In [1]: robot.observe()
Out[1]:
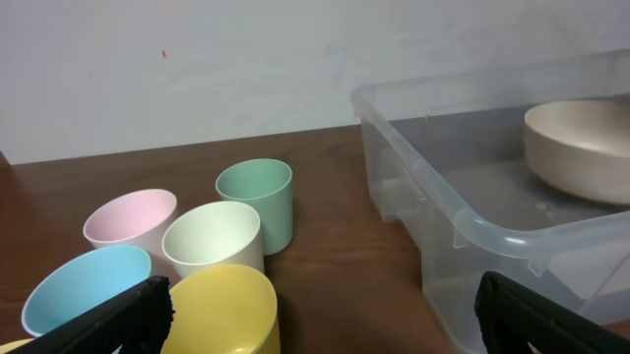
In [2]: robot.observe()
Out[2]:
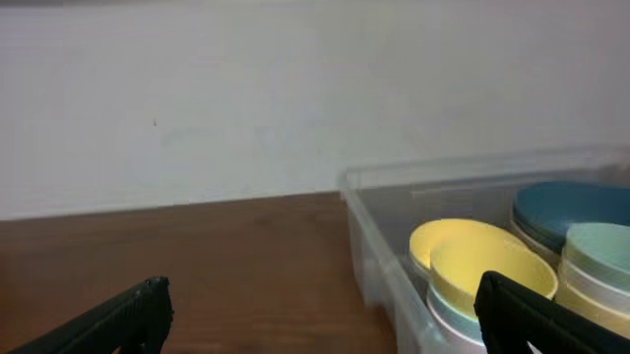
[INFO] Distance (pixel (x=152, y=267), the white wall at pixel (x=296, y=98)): 353 mm
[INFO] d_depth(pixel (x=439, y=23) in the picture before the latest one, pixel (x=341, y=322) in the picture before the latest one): 252 mm
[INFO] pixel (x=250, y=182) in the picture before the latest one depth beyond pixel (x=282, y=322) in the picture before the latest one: 80 mm
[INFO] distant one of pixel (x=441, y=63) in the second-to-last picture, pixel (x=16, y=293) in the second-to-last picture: Pixel (x=441, y=63) in the second-to-last picture
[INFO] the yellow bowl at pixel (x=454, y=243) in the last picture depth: 242 mm
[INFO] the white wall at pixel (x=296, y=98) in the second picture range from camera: 573 mm
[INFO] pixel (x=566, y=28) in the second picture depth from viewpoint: 575 mm
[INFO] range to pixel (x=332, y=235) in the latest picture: 505 mm
